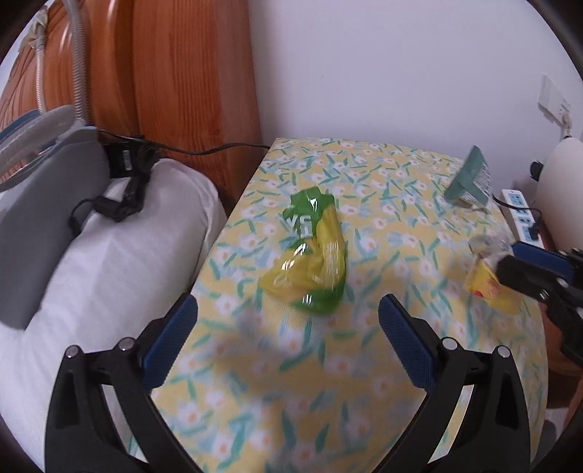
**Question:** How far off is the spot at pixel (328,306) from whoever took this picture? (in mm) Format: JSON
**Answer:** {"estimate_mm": 164}

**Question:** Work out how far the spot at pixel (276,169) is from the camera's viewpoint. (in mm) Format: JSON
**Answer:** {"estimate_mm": 295}

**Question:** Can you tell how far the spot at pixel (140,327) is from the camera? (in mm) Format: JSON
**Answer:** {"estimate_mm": 143}

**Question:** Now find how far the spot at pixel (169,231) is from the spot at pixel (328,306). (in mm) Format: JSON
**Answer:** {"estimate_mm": 163}

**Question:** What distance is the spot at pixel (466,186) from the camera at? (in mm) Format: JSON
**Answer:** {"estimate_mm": 199}

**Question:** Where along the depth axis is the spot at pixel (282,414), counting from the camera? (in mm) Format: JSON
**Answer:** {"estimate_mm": 113}

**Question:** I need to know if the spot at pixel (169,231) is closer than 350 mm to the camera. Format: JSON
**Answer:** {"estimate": true}

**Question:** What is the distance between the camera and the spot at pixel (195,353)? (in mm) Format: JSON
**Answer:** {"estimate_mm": 141}

